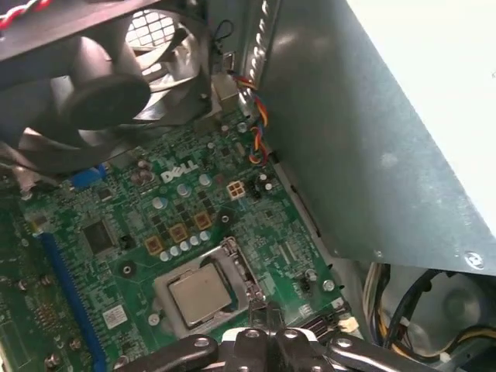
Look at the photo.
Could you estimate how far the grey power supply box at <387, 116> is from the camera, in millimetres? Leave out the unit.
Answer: 106
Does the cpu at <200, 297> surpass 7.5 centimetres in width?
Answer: Nope
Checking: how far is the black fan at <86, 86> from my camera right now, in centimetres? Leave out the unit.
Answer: 11.2
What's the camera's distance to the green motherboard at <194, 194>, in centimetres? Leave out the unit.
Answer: 22.4
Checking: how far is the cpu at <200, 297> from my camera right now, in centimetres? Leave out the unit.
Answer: 20.5
